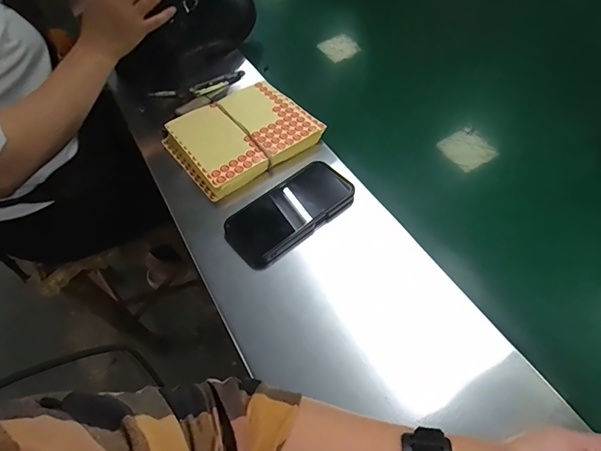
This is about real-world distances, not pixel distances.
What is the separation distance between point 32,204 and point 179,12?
0.402 metres

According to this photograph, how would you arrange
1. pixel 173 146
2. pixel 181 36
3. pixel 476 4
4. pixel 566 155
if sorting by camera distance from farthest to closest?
pixel 566 155 → pixel 476 4 → pixel 181 36 → pixel 173 146

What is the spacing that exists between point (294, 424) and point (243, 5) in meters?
0.779

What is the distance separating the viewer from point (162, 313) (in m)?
1.100

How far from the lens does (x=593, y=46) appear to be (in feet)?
4.308

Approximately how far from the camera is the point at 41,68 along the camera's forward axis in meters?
0.610

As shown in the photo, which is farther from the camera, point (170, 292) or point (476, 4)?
point (476, 4)

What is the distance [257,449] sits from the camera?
0.970ft

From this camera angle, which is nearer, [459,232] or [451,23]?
[451,23]

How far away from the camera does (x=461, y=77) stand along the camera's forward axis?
1.383 m

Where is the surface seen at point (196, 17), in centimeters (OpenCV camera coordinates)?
(-18.8, -37.4, 69.5)

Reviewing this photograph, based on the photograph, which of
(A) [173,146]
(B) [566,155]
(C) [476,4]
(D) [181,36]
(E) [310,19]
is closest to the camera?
(A) [173,146]

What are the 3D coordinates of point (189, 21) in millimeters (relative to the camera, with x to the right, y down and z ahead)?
(-197, -360, 683)

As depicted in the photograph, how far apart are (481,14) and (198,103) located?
3.635 ft

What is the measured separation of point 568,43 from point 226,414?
1.608 meters

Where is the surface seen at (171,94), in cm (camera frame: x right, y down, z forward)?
(-22.5, -22.7, 67.0)

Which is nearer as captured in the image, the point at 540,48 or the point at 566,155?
the point at 540,48

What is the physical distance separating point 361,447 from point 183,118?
499mm

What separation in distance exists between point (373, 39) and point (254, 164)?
1.061 m

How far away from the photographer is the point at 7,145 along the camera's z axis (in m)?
0.498

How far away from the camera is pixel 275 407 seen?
1.030 ft

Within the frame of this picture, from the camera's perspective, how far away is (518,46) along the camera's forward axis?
1334 mm

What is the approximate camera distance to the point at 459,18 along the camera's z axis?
1.273 m
